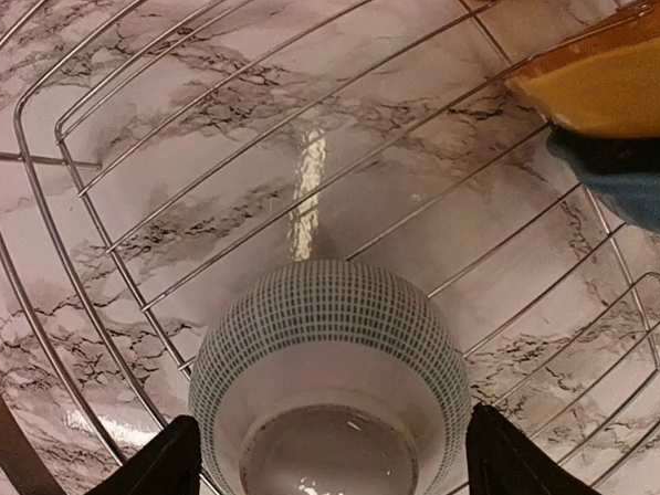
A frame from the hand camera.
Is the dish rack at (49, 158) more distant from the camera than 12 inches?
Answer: no
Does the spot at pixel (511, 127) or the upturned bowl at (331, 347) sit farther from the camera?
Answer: The more distant is the spot at pixel (511, 127).
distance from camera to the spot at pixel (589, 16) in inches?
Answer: Depth: 7 inches.
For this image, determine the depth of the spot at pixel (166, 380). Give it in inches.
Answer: Somewhere near 7 inches.
